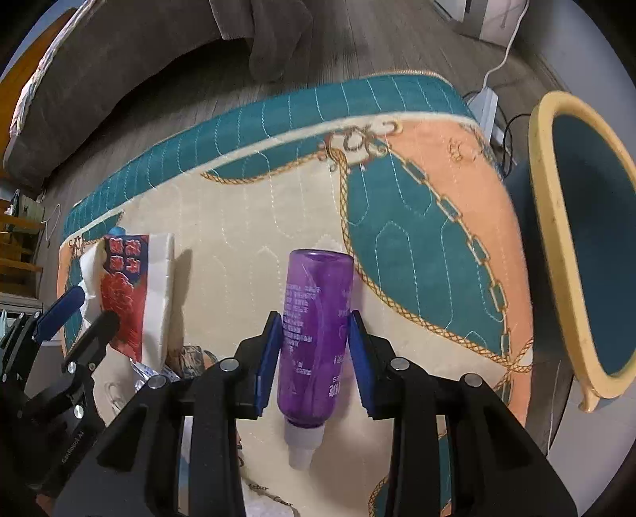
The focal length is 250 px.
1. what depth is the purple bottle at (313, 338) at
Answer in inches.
Approximately 3.9 in.
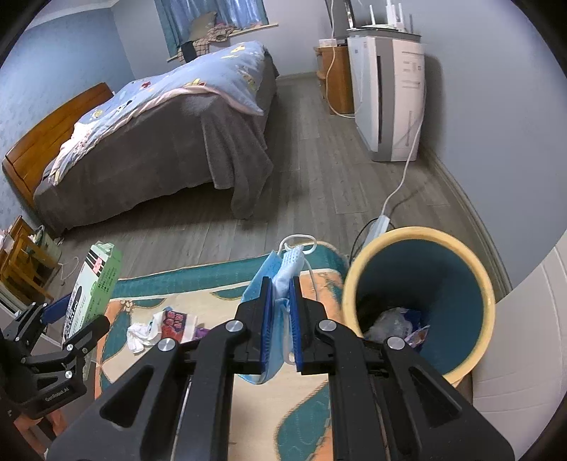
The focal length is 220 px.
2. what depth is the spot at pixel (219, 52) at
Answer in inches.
Approximately 49.2 in.
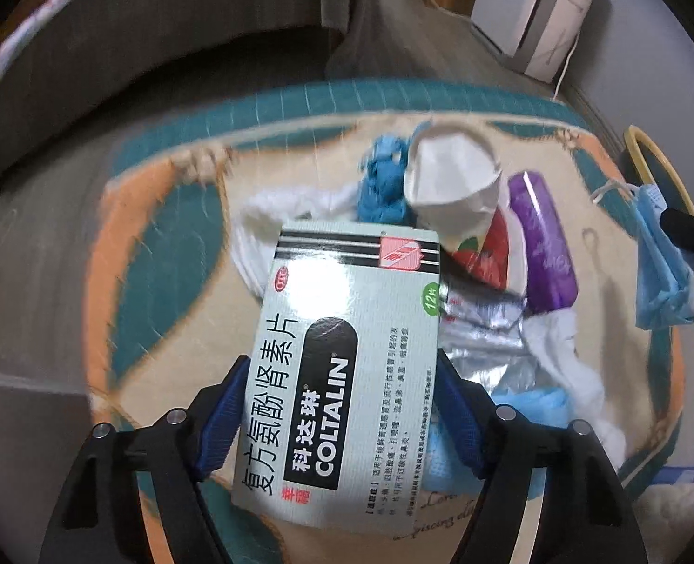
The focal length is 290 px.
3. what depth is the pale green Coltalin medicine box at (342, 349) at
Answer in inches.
Approximately 3.9 in.
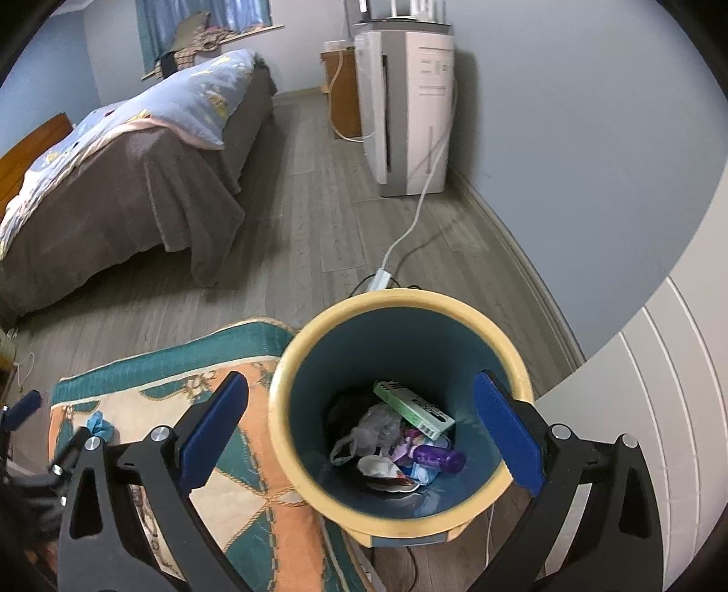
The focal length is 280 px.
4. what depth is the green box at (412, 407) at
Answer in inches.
Approximately 14.9 in.
